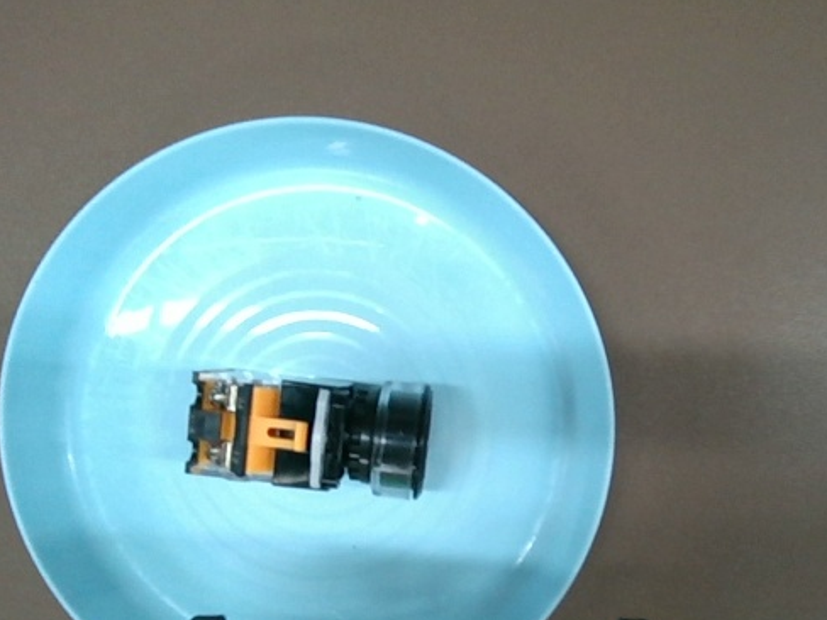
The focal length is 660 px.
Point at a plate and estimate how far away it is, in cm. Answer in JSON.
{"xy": [102, 317], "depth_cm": 20.4}
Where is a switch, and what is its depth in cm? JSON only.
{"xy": [304, 434], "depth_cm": 18.1}
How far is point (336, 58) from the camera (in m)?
0.207
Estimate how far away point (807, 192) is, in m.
0.212
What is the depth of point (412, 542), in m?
0.215
